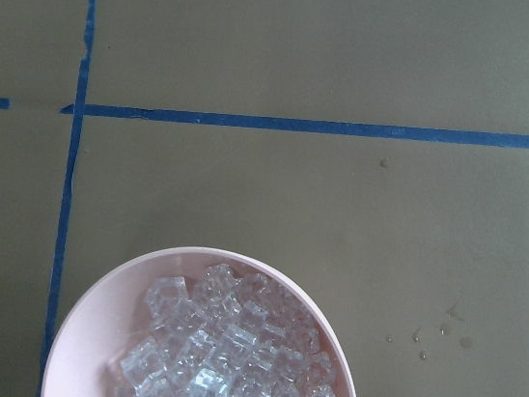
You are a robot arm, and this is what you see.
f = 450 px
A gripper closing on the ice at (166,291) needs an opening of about 3.3 cm.
